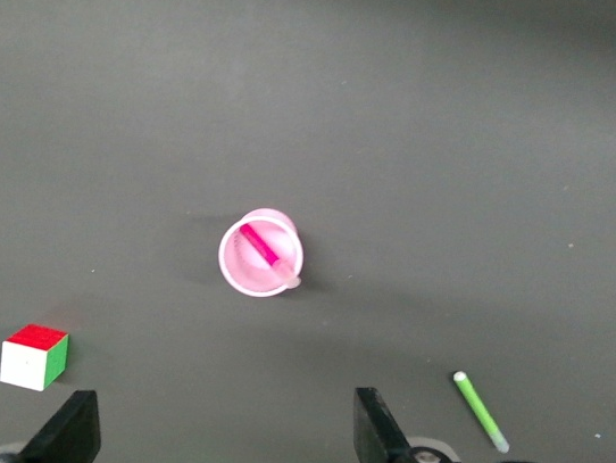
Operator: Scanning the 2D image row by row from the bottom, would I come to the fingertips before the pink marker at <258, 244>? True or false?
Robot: True
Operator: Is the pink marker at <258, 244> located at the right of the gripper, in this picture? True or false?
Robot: True
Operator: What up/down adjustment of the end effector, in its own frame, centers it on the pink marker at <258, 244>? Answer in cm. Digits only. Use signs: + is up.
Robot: 3.8
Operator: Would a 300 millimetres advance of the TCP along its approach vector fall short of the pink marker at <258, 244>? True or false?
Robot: True
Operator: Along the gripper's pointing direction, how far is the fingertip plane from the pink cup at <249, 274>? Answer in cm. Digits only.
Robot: 36.6
